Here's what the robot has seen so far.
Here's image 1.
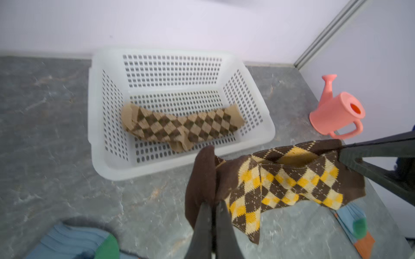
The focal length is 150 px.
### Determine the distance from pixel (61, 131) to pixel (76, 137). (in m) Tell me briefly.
Somewhere around 0.029 m.

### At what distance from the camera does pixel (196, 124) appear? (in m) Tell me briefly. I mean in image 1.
Roughly 0.381 m.

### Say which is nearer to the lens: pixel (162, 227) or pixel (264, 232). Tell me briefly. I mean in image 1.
Pixel (162, 227) is nearer.

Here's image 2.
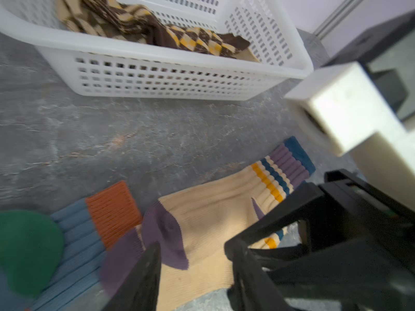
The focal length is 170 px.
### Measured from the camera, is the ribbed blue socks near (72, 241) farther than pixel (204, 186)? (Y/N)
N

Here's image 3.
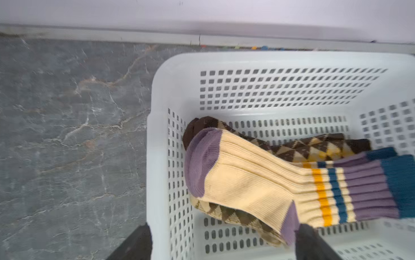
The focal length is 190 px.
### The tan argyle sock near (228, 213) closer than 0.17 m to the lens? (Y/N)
N

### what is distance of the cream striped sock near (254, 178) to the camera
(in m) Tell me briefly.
About 0.229 m from the camera.

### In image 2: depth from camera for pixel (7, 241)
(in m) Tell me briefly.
Around 0.123 m.

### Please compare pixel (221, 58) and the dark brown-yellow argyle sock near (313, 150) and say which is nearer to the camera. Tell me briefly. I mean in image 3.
That's pixel (221, 58).

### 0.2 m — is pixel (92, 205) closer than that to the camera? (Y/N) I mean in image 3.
N

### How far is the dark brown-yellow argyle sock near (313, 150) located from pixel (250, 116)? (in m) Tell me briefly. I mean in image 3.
Best guess: 0.107 m.

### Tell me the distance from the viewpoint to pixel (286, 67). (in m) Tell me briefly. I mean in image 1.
Pixel (286, 67) sits about 0.666 m away.

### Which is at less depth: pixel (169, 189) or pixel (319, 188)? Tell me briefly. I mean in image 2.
I'd say pixel (319, 188).

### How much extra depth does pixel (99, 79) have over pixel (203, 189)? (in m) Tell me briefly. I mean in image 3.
My estimate is 0.093 m.

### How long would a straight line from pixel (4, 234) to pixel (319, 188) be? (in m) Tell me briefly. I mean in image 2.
Just about 0.226 m.

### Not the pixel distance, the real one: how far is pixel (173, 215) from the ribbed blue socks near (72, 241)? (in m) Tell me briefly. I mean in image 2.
Best guess: 0.096 m.

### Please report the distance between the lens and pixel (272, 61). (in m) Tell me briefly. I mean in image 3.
Roughly 0.214 m.

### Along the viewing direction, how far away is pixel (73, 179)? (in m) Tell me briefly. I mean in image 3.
Its depth is about 0.274 m.

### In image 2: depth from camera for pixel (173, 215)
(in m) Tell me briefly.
It's roughly 0.195 m from the lens.

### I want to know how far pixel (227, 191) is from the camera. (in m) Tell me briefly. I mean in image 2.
Close to 0.244 m.

